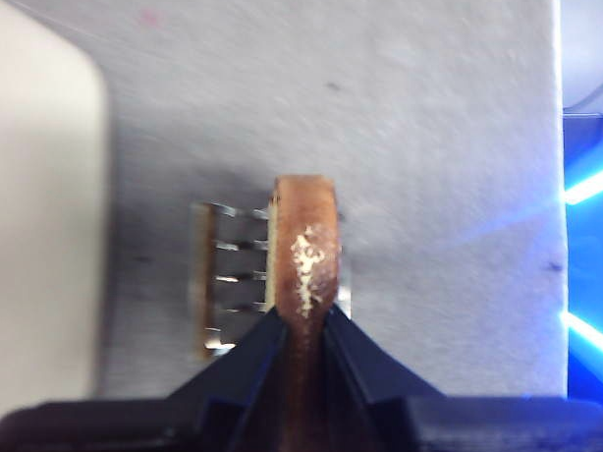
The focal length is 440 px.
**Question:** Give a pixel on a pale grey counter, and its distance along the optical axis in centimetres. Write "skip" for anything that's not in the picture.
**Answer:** (426, 163), 26.5 centimeters

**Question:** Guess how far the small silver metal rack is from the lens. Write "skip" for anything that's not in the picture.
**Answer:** 28.8 centimeters

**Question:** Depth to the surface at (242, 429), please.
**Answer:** 8.2 centimeters

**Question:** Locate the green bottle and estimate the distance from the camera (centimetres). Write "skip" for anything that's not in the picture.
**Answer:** skip

